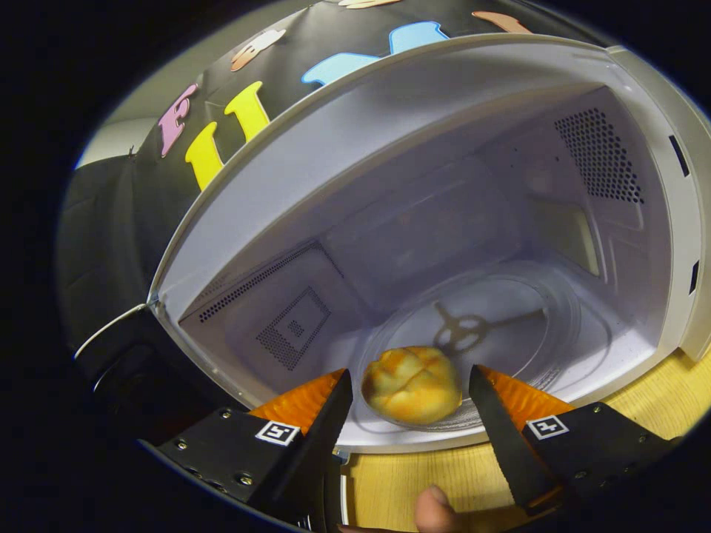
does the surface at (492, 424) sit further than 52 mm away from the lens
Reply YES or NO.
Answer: YES
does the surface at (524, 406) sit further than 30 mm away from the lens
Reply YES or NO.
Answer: YES
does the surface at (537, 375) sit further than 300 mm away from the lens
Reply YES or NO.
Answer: NO
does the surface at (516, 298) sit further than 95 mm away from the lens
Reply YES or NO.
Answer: YES
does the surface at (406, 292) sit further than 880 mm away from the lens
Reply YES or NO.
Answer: NO
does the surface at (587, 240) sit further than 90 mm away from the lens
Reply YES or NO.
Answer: YES
